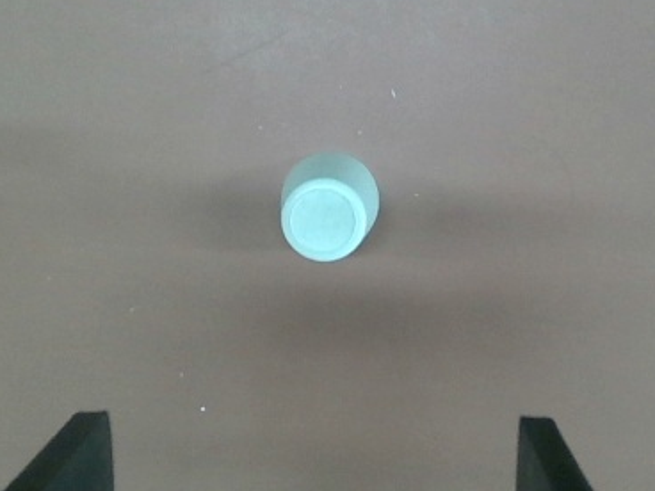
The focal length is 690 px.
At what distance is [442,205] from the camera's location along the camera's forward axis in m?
0.533

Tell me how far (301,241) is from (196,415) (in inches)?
8.22

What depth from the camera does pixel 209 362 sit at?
0.575m

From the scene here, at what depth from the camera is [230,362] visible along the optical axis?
57.4 centimetres

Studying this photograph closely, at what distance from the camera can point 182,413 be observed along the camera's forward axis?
0.587 metres

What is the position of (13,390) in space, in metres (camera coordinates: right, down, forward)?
(-0.256, 0.117, 0.590)

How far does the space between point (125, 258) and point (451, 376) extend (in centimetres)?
27.7

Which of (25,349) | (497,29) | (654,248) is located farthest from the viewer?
(25,349)

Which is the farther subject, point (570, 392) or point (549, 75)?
point (570, 392)

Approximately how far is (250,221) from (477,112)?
0.641 feet

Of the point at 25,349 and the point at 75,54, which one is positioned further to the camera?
the point at 25,349

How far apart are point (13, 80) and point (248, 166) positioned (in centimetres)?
19.0

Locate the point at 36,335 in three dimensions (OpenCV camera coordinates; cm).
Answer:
(-23.4, 7.1, 57.7)

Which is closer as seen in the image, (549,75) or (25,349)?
(549,75)

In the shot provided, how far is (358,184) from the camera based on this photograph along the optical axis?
0.481m

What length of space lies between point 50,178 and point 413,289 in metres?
0.297

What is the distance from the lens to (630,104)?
50.5cm

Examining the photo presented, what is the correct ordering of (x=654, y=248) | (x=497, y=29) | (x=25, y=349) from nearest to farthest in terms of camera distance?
(x=497, y=29), (x=654, y=248), (x=25, y=349)

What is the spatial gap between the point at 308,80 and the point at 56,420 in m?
0.349

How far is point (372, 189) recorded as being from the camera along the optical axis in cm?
51.5

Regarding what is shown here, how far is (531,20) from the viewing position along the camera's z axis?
495 millimetres

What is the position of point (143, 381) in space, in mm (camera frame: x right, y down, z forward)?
(-149, 109, 582)

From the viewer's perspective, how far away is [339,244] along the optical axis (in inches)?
18.18
